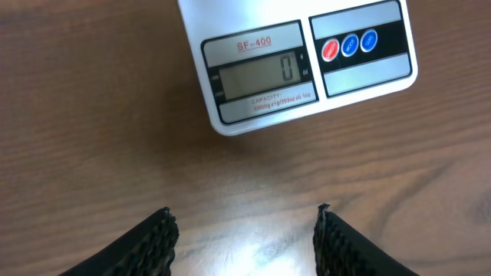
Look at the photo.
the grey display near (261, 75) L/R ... right
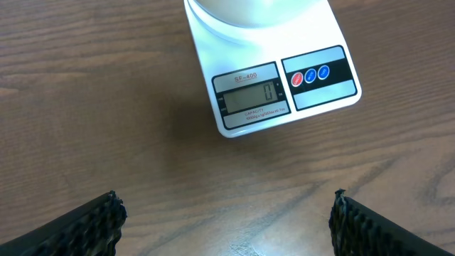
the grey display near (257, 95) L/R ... right
